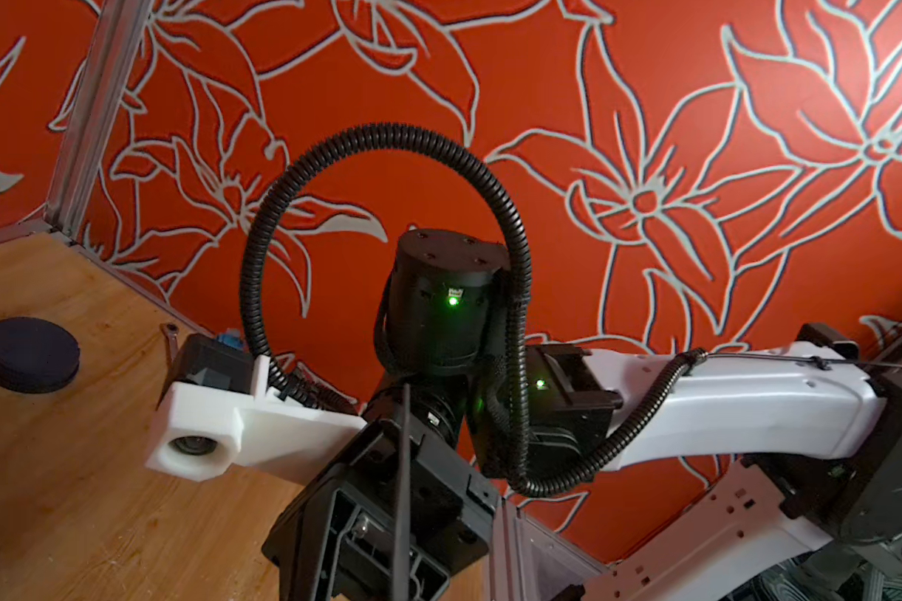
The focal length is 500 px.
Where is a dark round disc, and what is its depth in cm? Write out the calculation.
Pixel: (29, 352)
Edge pixels: (23, 392), (34, 317)
Size in the image = sqrt((34 - 23)**2 + (392 - 317)**2) = 76 px
Actual size ~ 7.8 cm
Distance = focal length * actual size / size in the image = 500 * 7.8 / 76 = 51.3 cm
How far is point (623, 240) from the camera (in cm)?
63.5
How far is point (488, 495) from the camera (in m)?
0.238
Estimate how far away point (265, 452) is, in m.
0.223
